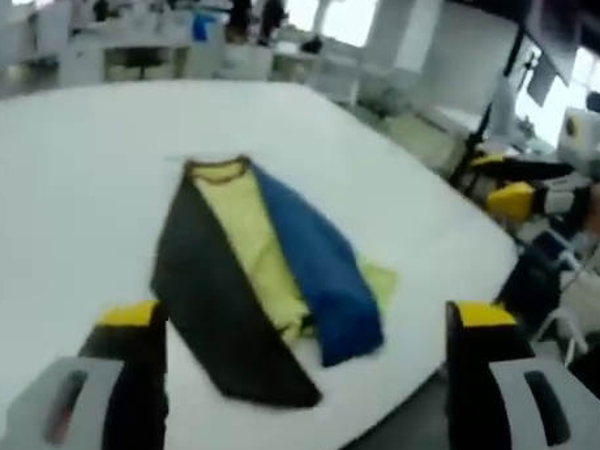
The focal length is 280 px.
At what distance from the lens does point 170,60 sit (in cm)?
256.6

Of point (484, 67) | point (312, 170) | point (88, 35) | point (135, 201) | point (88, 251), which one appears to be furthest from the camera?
point (484, 67)

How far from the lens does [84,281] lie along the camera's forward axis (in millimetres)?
276

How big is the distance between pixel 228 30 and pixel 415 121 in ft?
11.79

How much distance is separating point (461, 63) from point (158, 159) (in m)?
5.00

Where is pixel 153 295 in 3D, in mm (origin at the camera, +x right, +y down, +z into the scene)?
(-180, 92, 303)

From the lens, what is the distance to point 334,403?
0.26m

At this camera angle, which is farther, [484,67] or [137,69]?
[484,67]

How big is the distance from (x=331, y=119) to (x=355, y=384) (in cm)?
87.7

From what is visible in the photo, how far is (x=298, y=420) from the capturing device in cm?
23.9

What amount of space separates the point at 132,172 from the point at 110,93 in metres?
0.53

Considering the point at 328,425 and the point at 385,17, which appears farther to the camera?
the point at 385,17

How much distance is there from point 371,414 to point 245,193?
0.41m

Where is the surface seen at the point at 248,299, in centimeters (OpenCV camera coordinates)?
(-5.6, 8.3, 29.6)

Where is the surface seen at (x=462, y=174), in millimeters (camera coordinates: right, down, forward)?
(613, -175, 907)

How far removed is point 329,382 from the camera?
0.920 ft

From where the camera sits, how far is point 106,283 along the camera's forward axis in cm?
28.8

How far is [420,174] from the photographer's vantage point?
0.78 m

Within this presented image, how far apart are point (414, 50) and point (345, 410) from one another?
468.4 centimetres

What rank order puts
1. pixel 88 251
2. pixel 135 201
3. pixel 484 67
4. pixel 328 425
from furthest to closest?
pixel 484 67 → pixel 135 201 → pixel 88 251 → pixel 328 425

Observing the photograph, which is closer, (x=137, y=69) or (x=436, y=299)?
(x=436, y=299)

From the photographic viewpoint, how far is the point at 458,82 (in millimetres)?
3715

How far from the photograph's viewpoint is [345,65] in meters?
2.27
